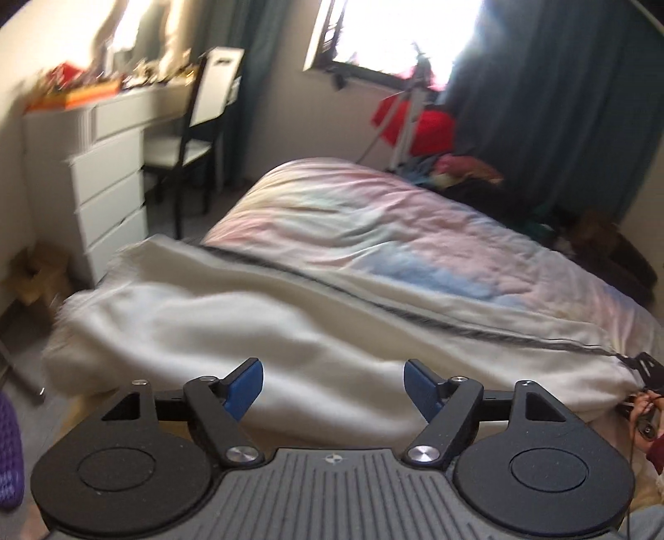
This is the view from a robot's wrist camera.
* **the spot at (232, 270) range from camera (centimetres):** 34.2
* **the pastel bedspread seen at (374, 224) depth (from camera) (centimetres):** 60.1
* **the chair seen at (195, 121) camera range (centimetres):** 109.2
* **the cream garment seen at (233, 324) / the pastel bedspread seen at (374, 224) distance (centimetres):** 40.0
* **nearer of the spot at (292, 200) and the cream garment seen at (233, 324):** cream garment seen at (233, 324)
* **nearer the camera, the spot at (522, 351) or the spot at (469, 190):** spot at (522, 351)
